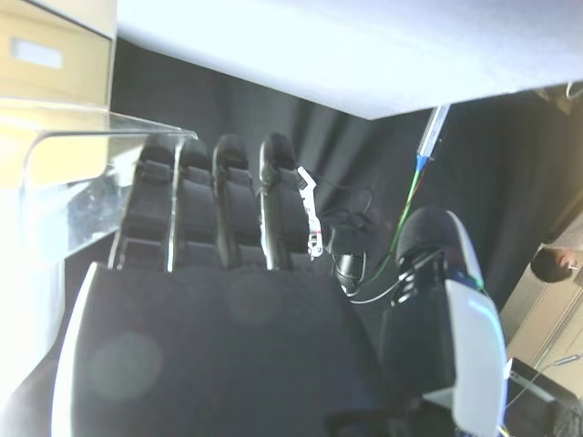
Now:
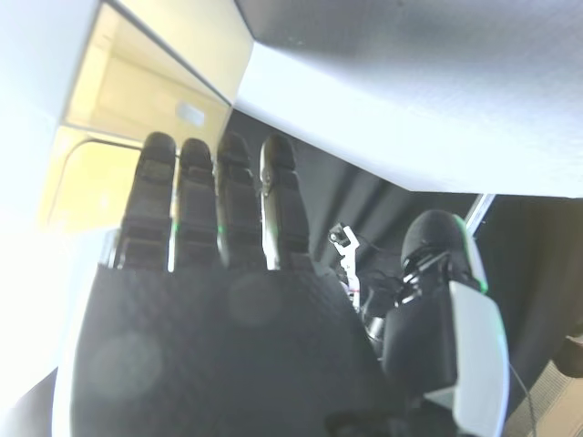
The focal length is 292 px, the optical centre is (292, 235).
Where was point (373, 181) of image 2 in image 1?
[330, 116]
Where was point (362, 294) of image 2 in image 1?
[324, 234]
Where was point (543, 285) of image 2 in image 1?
[514, 198]
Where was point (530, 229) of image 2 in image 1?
[497, 144]
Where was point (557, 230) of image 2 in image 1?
[525, 141]
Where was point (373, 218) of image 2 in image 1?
[335, 155]
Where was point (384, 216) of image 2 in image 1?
[347, 151]
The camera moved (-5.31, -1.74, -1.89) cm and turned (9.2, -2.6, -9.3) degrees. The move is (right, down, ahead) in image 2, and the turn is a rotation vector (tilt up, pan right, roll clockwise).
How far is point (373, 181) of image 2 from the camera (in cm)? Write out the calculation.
In image 1: (330, 116)
Lens distortion: small
With the camera's turn undone = (330, 116) rotated by (-9.2, 2.6, 9.3) degrees = (356, 175)
Shift in x = 356 - 373 = -17 px
Pixels from centre = 356 - 292 = 64 px
Depth = (focal length × move right - pixels from centre × move ahead) / shift = (292 × (-5.31) - 64 × (-1.89)) / (-17) = (-1550.52 - (-120.96)) / (-17) = -1429.56 / (-17) = 84.1 cm
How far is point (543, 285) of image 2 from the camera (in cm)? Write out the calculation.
In image 1: (514, 198)
Lens distortion: too large to triangulate
Estimated depth ≈ 94.5 cm
